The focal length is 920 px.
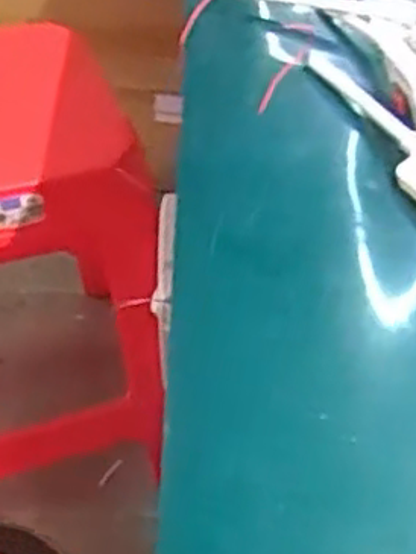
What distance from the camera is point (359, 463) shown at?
36.9cm

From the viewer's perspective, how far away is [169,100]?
143.7 centimetres

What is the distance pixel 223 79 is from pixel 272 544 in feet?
1.042

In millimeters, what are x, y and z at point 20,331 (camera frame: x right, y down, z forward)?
(-282, 85, 1428)

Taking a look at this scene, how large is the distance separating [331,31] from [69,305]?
0.872 metres

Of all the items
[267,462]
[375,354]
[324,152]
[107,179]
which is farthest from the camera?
[107,179]

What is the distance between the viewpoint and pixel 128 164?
914 mm

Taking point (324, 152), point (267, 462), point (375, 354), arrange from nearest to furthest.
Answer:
point (267, 462) < point (375, 354) < point (324, 152)

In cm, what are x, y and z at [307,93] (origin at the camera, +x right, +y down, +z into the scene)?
(5.8, -10.5, 54.6)

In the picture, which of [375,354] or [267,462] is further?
[375,354]

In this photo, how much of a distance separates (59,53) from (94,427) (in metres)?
0.413

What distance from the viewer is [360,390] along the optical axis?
0.397 metres

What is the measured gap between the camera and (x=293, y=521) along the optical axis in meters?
0.350

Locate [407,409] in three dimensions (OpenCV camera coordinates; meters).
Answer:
(0.086, 0.056, 0.387)

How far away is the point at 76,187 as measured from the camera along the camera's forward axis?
936 millimetres

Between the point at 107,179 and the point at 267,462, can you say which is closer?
the point at 267,462

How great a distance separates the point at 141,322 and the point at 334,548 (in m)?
0.746

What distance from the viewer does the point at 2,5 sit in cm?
149.6

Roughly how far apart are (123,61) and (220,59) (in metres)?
0.864

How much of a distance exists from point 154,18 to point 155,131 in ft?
0.610

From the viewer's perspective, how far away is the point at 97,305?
1384 mm

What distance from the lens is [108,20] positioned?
1.391 meters
